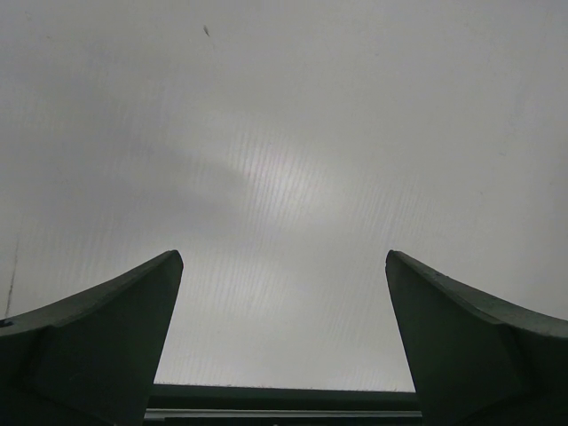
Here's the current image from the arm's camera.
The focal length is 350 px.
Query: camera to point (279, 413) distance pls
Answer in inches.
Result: 12.9 in
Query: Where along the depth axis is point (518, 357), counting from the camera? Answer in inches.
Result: 2.5 in
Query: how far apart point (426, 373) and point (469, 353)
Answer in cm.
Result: 3.1 cm
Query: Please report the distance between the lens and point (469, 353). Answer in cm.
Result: 8.1 cm
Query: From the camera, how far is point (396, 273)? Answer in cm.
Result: 13.6 cm
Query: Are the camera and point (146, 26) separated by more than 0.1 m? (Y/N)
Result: Y
